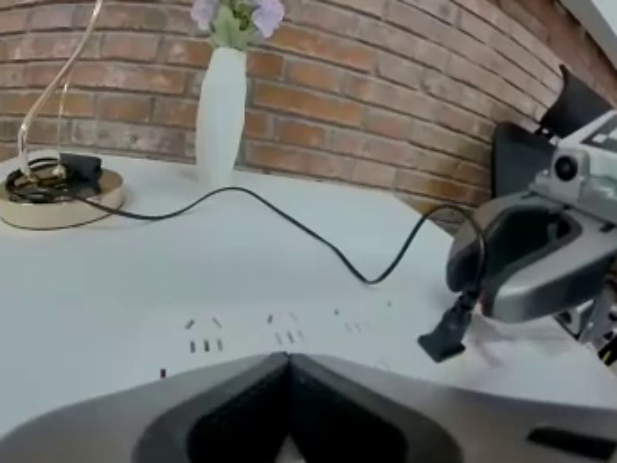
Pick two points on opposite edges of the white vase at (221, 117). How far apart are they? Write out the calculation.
Physical size ~ 7.2 cm
Endpoints: (196, 115), (243, 120)
Apparent size = sqrt((243 - 196)**2 + (120 - 115)**2) = 47 px
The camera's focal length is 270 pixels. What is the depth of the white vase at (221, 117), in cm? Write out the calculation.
Depth = focal length * physical size / apparent size = 270 * 7.2 / 47 = 41.4 cm
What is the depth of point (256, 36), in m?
0.347
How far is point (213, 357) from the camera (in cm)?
14.8
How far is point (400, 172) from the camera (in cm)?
62.7
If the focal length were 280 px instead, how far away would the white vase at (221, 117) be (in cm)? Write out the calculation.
Depth = focal length * physical size / apparent size = 280 * 7.2 / 47 = 42.9 cm
